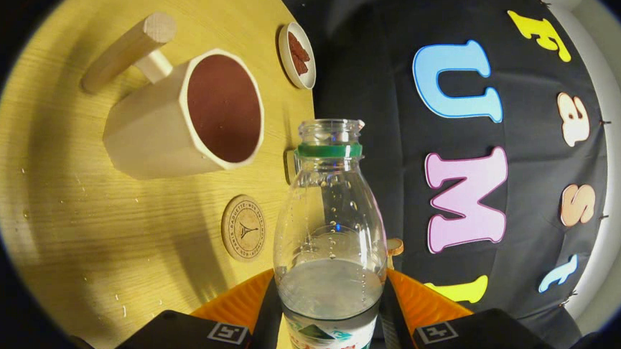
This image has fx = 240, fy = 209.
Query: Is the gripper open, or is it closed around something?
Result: The gripper is closed around a clear plastic bottle.
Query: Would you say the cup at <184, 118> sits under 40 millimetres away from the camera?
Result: no
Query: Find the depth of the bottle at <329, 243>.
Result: roughly 99 millimetres
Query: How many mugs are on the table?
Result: There is one mug on the table.
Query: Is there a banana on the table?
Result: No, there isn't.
